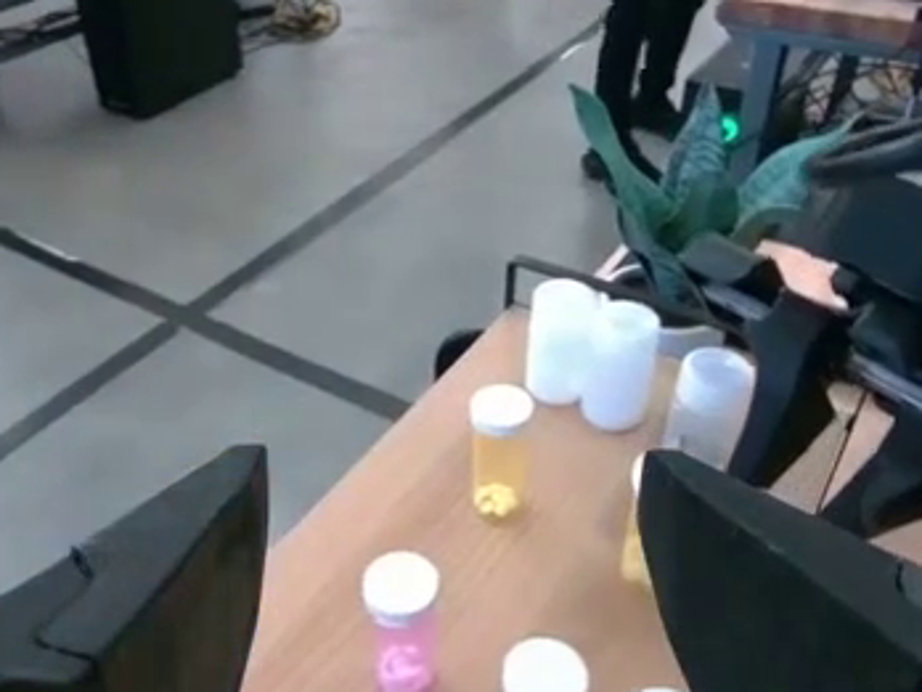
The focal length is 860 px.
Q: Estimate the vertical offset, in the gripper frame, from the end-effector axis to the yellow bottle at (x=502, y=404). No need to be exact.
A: Move the gripper 10 centimeters down.
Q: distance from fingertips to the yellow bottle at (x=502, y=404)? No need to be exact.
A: 26 centimeters.
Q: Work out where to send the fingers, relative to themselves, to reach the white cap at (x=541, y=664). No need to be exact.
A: 4 centimeters right, 13 centimeters down and 12 centimeters forward.
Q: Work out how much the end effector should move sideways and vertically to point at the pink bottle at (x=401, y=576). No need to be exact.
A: 1 centimeter left and 12 centimeters down.
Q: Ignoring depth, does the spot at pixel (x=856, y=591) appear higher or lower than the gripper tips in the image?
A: In the image, the spot at pixel (x=856, y=591) appears lower than the gripper tips.
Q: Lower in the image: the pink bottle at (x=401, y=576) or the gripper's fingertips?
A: The pink bottle at (x=401, y=576) is lower in the image.
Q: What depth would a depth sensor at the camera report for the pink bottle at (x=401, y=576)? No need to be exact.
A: 30 centimeters.
